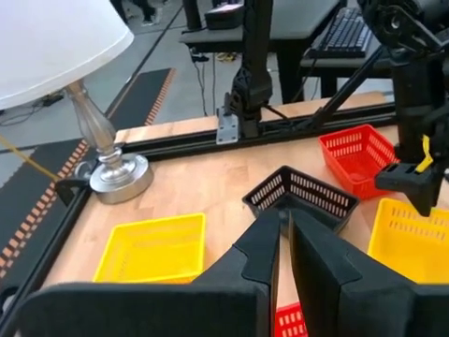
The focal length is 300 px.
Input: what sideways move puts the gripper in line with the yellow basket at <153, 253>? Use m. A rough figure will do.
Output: Left: 0.18 meters
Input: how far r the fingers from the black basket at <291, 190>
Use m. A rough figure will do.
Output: Approximately 0.45 meters
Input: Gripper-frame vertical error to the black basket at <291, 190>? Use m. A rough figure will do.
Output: Down: 0.17 meters
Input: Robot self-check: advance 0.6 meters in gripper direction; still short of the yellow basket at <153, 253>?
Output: No
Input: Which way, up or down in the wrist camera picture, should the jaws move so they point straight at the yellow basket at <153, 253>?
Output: Down
